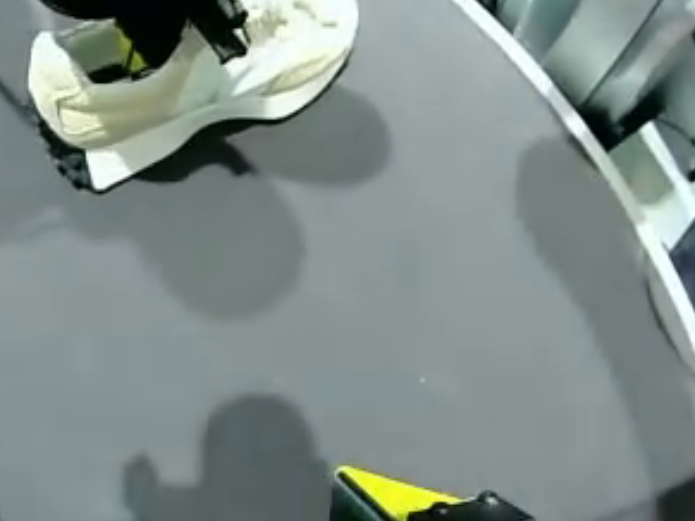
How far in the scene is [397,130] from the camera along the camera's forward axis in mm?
427

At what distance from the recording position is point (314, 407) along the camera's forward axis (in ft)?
1.054

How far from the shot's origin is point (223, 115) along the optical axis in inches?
14.24

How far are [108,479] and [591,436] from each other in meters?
0.373

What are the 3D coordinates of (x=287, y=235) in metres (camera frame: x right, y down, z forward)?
(-0.043, -0.018, 0.362)

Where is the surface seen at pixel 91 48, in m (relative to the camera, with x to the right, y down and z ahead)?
(-0.162, -0.149, 0.290)

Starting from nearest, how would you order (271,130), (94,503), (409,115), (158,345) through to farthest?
(94,503)
(158,345)
(271,130)
(409,115)

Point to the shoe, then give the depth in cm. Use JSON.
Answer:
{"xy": [263, 56], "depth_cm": 34.8}

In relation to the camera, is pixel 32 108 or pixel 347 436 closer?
pixel 347 436

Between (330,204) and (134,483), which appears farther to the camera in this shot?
(330,204)

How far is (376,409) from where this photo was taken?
13.06 inches

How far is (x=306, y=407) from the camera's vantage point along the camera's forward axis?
1.050ft

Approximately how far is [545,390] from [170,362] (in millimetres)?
287

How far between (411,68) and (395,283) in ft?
0.728

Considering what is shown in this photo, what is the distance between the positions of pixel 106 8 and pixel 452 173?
307 millimetres

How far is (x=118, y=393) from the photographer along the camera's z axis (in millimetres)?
290

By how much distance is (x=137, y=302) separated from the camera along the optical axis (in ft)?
1.035

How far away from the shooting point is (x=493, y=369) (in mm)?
367
